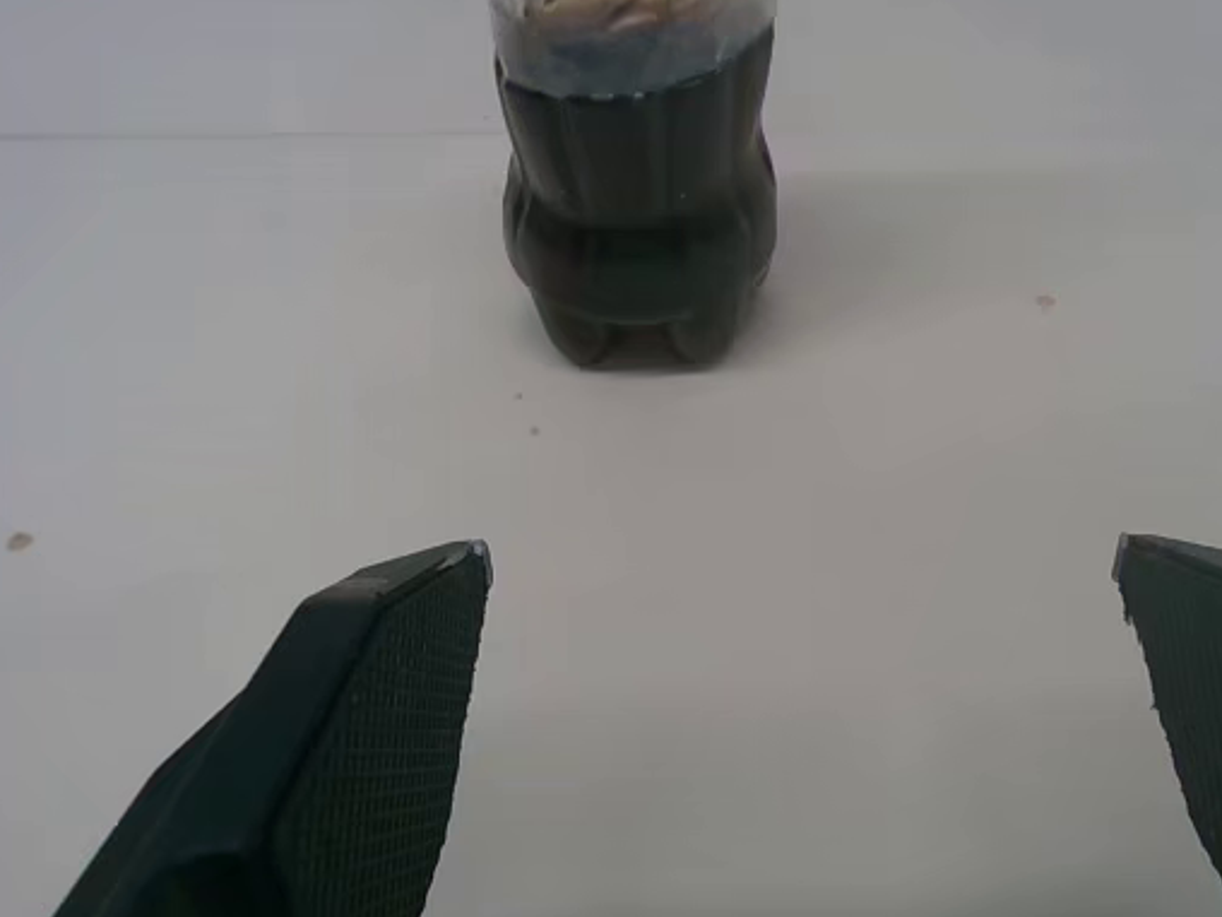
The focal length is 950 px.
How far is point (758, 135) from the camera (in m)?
0.195
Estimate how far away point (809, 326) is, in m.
0.218
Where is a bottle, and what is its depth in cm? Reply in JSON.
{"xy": [633, 8], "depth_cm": 15.5}
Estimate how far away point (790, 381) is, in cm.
20.5
